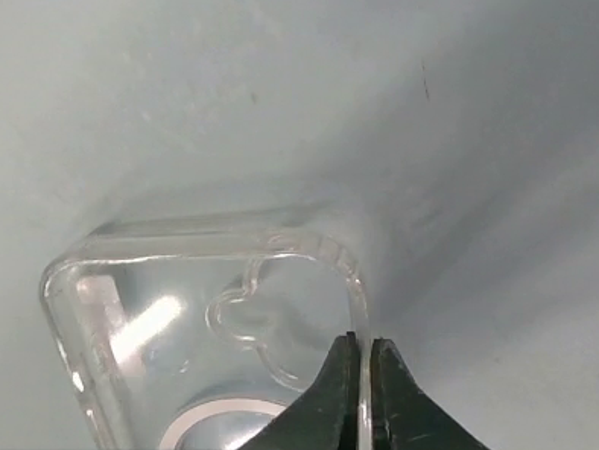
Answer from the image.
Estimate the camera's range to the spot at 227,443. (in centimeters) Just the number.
17.0
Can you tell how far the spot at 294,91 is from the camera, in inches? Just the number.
5.3
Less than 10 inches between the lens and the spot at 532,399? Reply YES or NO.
YES
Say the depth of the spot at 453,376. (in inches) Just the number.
6.2
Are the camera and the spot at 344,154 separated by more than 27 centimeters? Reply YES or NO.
NO
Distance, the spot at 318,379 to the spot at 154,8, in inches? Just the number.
3.3
